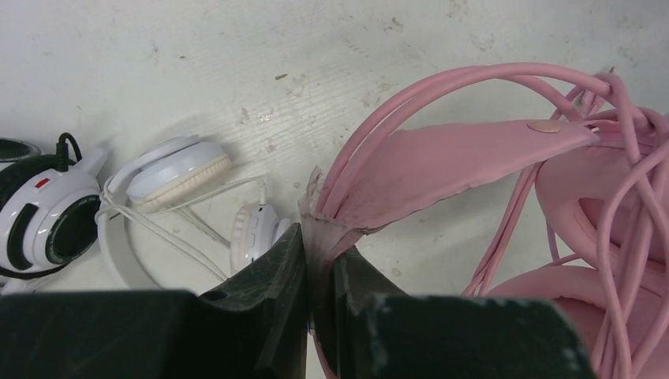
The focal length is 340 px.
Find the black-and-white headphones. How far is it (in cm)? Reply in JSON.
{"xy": [50, 187], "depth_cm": 27.0}
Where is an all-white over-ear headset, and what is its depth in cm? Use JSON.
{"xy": [187, 162], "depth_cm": 28.2}
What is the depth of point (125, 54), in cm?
33.0
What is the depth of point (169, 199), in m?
0.28
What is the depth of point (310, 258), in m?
0.11
